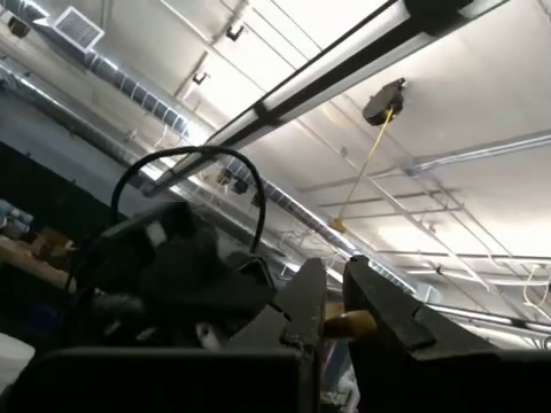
> What distance is the surface at <21, 99> from the camera at?
4.76 m
> If I'm looking through this camera, how far away is the surface at <439, 319>?
0.07 m
> Depth estimate for the surface at <325, 68>, please.
1.60 m
> what is distance of the surface at <210, 193> to the camera
4.72 m
> Next, the distance between the surface at <325, 68> and the surface at <428, 204>.
2.37 m
> Please tell me the depth of the surface at <175, 92> as seen from the camera.
3.73 m
> Distance of the surface at <428, 204> from the lens?
3.52 m
